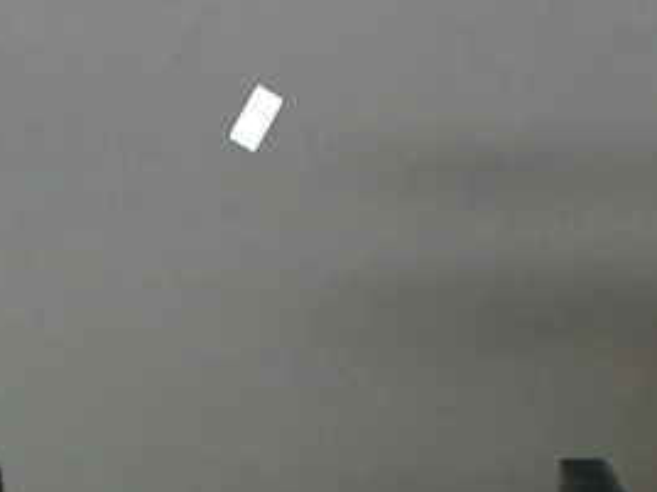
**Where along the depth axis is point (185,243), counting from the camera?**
23.1 in

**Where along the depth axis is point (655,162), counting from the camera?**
22.3 in

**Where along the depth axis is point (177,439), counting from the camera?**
25.0 in

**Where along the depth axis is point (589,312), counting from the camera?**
23.7 in

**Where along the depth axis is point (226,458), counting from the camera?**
25.2 in

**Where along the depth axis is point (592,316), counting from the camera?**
23.7 in

